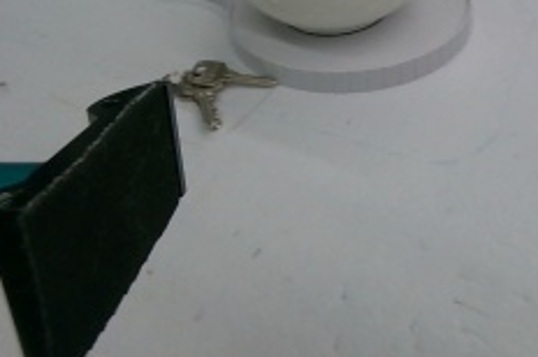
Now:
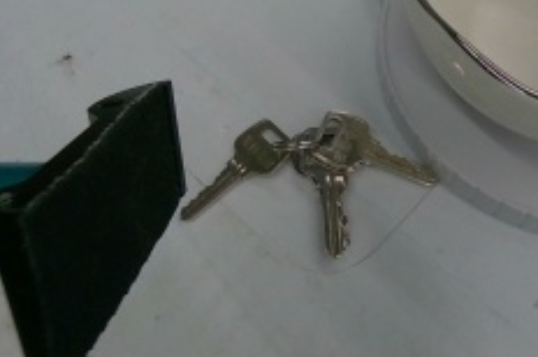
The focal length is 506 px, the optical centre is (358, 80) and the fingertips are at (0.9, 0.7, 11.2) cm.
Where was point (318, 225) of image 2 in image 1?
[198, 120]
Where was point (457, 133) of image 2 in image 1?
[281, 49]
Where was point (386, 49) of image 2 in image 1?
[233, 28]
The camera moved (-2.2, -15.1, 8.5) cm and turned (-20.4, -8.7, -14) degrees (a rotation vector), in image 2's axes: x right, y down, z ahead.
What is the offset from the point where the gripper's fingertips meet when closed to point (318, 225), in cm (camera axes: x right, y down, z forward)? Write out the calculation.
Same point in image 1: (198, 120)
Lens distortion: small
Corrected for the turn = (198, 120) rotated by (20.4, 8.7, 14) degrees = (291, -92)
Shift in y = -92 - 225 = -317 px
Pixels from centre = -92 - 80 = -172 px
Depth = (focal length × move down - pixels from centre × move ahead) / shift = (506 × (-15.1) - (-172) × 8.5) / (-317) = (-7640.6 - (-1462)) / (-317) = -6178.6 / (-317) = 19.5 cm
Right of the camera = (x - centre x) × depth / focal length = (318 - 358) × 19.5 / 506 = -1.5 cm
Down from the camera = (y - centre y) × depth / focal length = (225 - 80) × 19.5 / 506 = 5.6 cm
Offset = (right, down, depth) - fingertips = (-1.5, 5.6, 19.5) - (0.9, 0.7, 11.2) = (-2.4, 4.9, 8.3) cm
Between the fingers? no
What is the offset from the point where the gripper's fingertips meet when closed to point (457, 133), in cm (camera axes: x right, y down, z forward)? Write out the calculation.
Same point in image 1: (281, 49)
Lens distortion: small
Corrected for the turn = (281, 49) rotated by (20.4, 8.7, 14) degrees = (389, -152)
Shift in y = -152 - 133 = -285 px
Pixels from centre = -152 - 80 = -232 px
Depth = (focal length × move down - pixels from centre × move ahead) / shift = (506 × (-15.1) - (-232) × 8.5) / (-285) = (-7640.6 - (-1972)) / (-285) = -5668.6 / (-285) = 19.9 cm
Right of the camera = (x - centre x) × depth / focal length = (457 - 358) × 19.9 / 506 = 3.9 cm
Down from the camera = (y - centre y) × depth / focal length = (133 - 80) × 19.9 / 506 = 2.1 cm
Offset = (right, down, depth) - fingertips = (3.9, 2.1, 19.9) - (0.9, 0.7, 11.2) = (3.0, 1.4, 8.7) cm
Between the fingers? no
